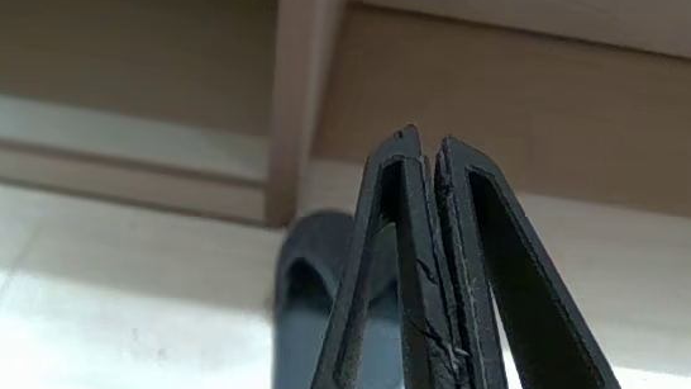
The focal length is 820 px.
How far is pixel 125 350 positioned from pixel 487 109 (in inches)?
24.57

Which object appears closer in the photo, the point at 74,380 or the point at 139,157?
the point at 74,380

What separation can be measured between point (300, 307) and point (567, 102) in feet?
1.886

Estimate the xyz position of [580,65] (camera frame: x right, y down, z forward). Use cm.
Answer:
(37.6, -20.8, 129.9)

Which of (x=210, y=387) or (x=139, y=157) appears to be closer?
(x=210, y=387)

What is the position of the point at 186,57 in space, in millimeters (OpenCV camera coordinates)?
(-212, -183, 1093)

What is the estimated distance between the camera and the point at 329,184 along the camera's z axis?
3.482 feet

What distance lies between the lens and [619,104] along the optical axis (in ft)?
4.054

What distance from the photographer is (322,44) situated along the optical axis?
2.999 feet

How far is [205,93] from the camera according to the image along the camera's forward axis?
1.049 m

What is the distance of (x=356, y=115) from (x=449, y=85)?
165mm

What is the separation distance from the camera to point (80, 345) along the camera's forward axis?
2.826 ft

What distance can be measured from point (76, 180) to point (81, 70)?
15.9cm

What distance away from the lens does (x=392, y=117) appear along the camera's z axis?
43.93 inches

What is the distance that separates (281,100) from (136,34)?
0.356 m

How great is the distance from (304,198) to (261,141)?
0.094 m

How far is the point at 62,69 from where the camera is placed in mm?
1051

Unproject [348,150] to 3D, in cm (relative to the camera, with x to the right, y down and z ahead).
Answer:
(0.4, -6.0, 110.1)

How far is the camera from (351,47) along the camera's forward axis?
4.160 ft

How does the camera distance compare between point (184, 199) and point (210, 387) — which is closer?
point (210, 387)

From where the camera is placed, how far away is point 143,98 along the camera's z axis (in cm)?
103.2
